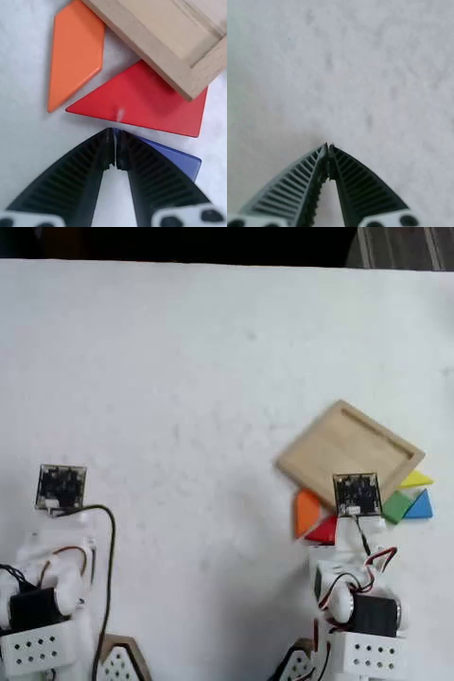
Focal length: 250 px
* **distance from the red triangle at column 149, row 102 to the orange parallelogram at column 77, row 52 (inches):** 1.9
* **distance camera to the red triangle at column 149, row 102 (inches):** 5.3
* **the orange parallelogram at column 77, row 52/the spot at column 180, row 224 closer to camera:** spot at column 180, row 224
* **the wooden tray at column 139, row 30 depth (inches):** 5.0
* **depth at the spot at column 117, row 44 (inches):** 5.9
* **range offset the spot at column 122, row 204 behind the spot at column 88, row 196 (inches):** 2.0
* **the spot at column 177, row 88 range from camera (inches):** 5.1
